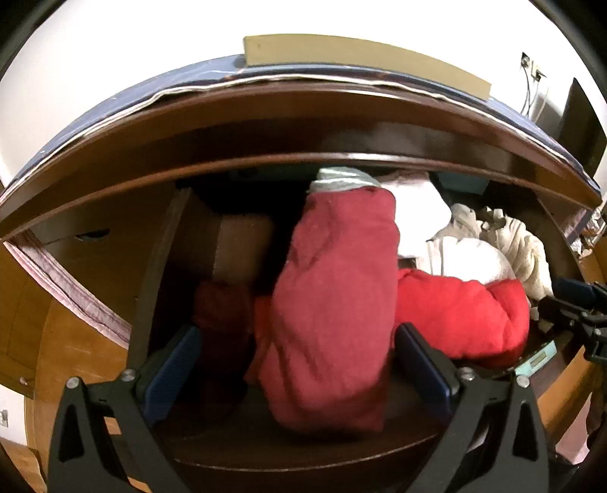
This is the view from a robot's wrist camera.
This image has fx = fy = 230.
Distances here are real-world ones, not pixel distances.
Question: Tell me how far it is between pixel (197, 94) and pixel (145, 133). Use a full sentence.
Answer: The estimated distance from pixel (145, 133) to pixel (197, 94) is 0.042 metres.

Question: What's the depth to pixel (197, 94)? Use a full sentence.
Answer: Pixel (197, 94) has a depth from the camera of 0.103 metres.

Question: need distance pixel (359, 225) to pixel (168, 175)
Use a full sentence.
Answer: The Euclidean distance from pixel (359, 225) to pixel (168, 175) measures 0.139 metres.

